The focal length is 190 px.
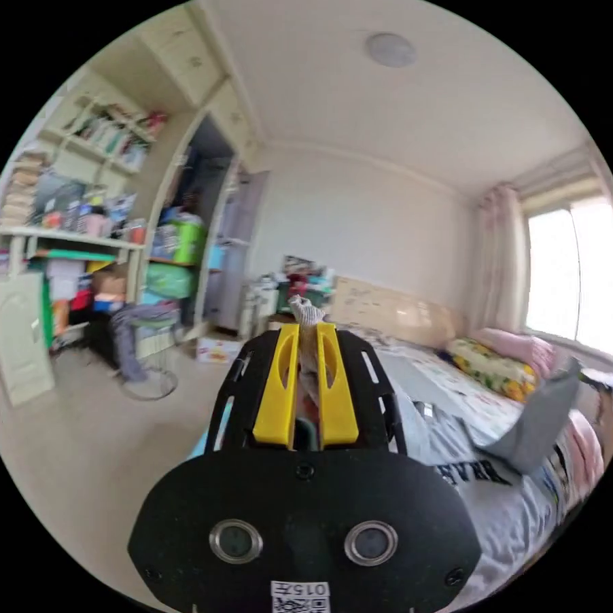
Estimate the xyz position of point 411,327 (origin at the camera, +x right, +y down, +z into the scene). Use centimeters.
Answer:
(217.0, 41.6, 357.8)

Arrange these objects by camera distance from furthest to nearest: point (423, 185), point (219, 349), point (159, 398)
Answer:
1. point (423, 185)
2. point (219, 349)
3. point (159, 398)

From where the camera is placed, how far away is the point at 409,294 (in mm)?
3667

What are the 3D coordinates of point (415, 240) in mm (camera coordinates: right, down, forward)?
(2347, -1465, 3622)

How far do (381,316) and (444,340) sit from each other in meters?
1.606

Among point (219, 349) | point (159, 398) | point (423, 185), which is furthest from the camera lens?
point (423, 185)

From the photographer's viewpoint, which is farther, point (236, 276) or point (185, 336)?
point (236, 276)

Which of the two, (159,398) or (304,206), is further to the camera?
(304,206)

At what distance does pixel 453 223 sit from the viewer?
137.89 inches

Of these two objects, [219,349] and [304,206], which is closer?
[219,349]

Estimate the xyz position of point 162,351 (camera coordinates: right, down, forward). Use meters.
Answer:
(-2.160, 0.629, 2.333)

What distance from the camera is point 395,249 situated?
12.051 feet

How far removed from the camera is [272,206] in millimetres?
3826

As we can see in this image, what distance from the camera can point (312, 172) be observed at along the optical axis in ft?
12.186

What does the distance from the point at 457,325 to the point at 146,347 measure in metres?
5.773

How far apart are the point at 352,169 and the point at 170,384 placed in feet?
16.738

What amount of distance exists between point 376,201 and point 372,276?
66.63 inches

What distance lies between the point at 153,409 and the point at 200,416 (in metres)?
0.468

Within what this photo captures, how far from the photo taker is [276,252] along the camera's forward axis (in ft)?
12.656

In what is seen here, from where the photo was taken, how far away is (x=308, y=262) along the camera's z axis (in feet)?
12.515

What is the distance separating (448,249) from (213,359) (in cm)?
513.3

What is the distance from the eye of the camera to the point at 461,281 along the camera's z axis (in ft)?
11.568

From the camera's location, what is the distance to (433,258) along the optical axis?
359.7 cm
